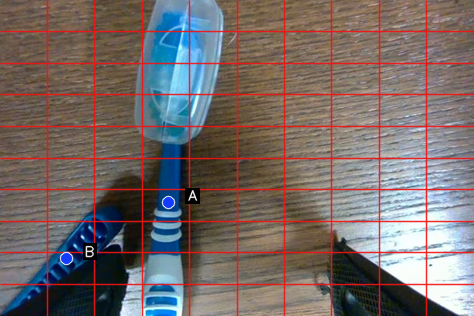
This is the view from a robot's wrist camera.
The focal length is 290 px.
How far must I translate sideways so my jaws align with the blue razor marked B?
Left: 0.055 meters
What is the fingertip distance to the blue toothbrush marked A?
0.028 meters
